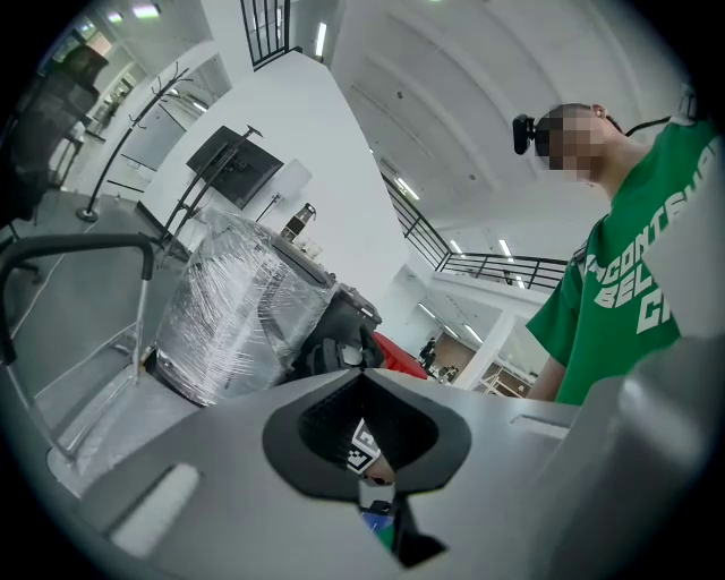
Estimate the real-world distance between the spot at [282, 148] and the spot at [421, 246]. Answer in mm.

4077

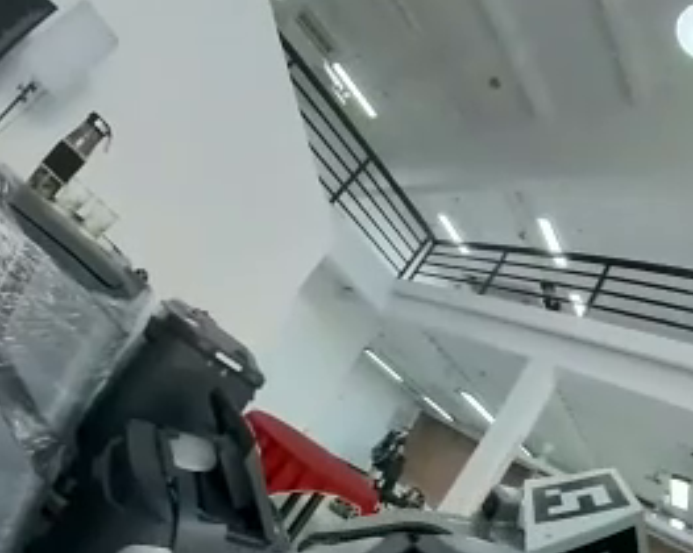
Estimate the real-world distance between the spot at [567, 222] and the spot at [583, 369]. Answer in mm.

4453

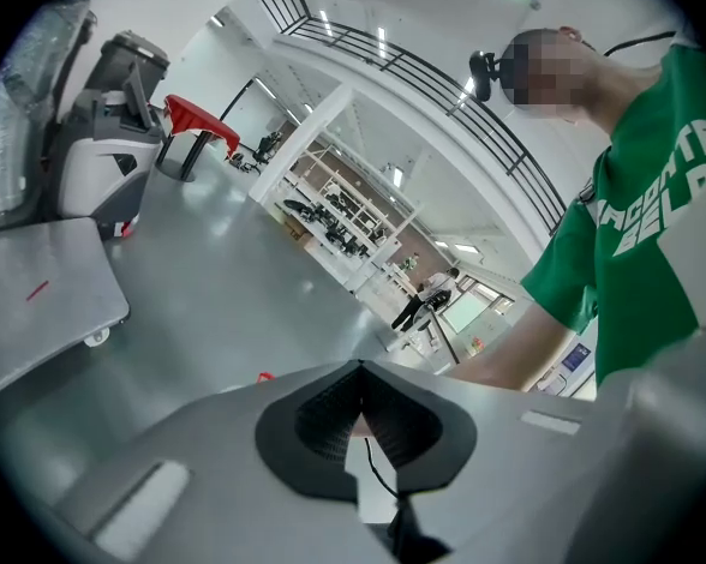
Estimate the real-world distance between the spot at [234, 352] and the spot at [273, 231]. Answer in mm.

2060

